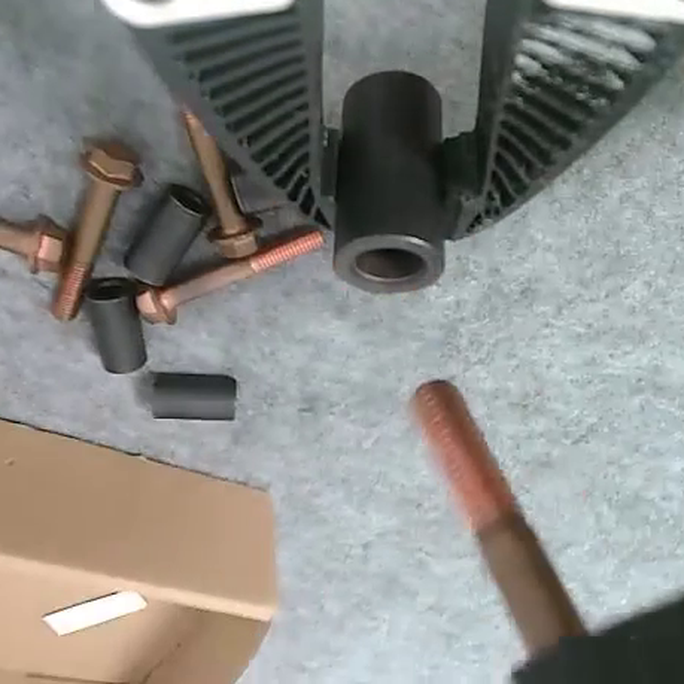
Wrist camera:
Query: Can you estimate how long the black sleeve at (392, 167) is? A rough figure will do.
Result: 0.04 meters.
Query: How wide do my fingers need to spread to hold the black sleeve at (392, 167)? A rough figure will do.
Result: 0.02 meters.
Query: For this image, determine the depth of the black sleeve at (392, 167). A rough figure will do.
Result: 0.12 meters.
